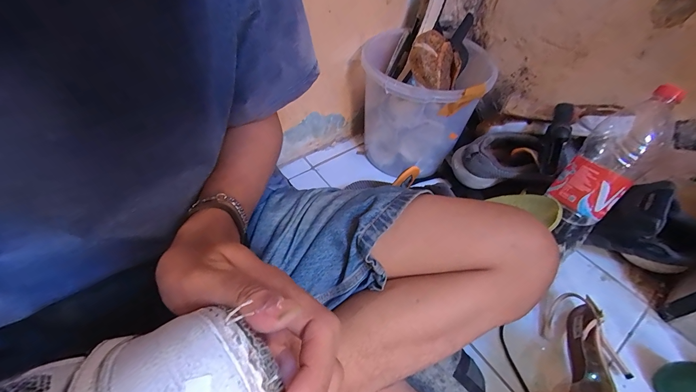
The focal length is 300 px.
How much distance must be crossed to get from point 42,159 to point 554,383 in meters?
0.597

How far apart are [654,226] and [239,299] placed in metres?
0.528

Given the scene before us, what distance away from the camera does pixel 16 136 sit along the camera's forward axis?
0.512 ft

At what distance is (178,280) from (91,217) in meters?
0.103

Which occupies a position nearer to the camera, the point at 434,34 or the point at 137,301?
the point at 137,301

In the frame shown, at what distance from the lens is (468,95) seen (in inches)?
18.47

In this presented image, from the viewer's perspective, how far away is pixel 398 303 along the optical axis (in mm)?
312

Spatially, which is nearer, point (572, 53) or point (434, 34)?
point (434, 34)

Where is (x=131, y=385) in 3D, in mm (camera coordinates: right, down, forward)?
(-73, 63, 99)

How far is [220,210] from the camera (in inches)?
9.25

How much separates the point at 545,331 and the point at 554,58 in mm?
505

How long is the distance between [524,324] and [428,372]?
191mm

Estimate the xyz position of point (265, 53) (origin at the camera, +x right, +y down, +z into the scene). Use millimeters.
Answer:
(-81, -140, 292)

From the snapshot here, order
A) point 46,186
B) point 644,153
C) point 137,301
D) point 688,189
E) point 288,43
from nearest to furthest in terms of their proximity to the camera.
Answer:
1. point 46,186
2. point 137,301
3. point 288,43
4. point 644,153
5. point 688,189

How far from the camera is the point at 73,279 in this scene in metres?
0.218

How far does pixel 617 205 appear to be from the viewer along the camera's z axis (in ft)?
1.405

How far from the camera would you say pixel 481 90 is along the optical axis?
1.530 feet

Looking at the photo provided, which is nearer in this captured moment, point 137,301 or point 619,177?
point 137,301

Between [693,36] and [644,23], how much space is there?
12.5 centimetres

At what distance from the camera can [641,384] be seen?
41.3 centimetres

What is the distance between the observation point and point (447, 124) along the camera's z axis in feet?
1.995

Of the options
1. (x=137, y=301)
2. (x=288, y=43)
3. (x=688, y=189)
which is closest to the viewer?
(x=137, y=301)

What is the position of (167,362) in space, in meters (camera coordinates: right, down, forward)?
(-0.064, 0.059, 0.105)
